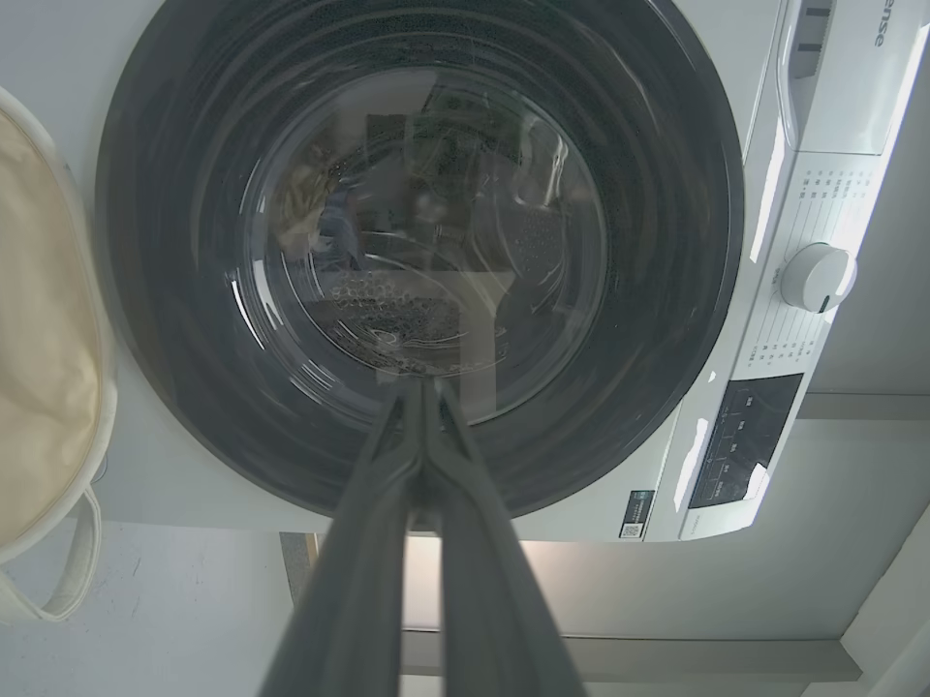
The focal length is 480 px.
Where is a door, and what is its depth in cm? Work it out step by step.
Pixel: (202, 242)
Opposite edges: (101, 258), (737, 258)
Span in pixels = 737 − 101 = 636 px
Actual span ≈ 47.8 cm
Distance = focal length × actual span / span in pixels = 480 × 47.8 / 636 = 36.1 cm
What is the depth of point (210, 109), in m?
0.331
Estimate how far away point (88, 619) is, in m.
0.686
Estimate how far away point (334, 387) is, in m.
0.455
